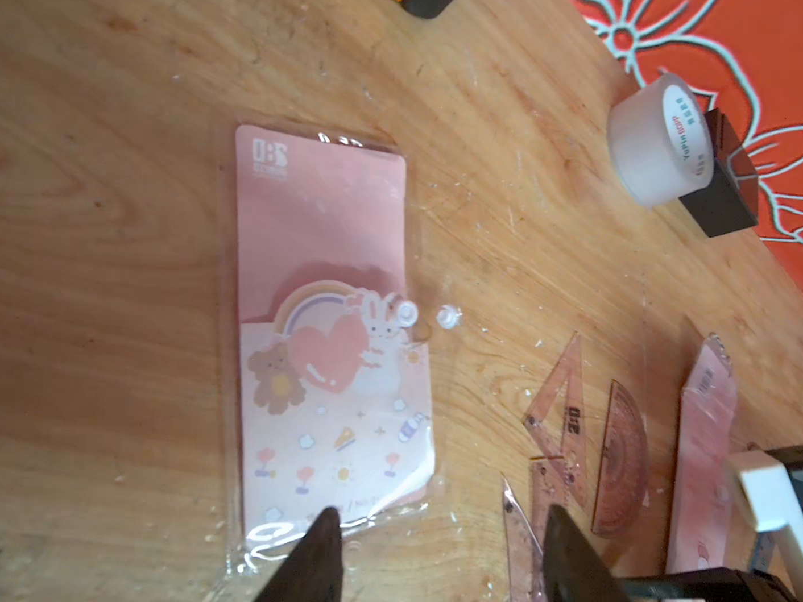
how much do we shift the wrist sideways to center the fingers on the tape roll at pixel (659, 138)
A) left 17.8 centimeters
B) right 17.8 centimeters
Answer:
B)
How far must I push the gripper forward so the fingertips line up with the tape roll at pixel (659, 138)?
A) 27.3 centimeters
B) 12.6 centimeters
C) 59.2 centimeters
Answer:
A)
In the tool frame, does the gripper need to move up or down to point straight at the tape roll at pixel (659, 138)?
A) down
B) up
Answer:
B)
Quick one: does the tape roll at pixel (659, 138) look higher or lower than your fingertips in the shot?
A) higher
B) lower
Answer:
A)
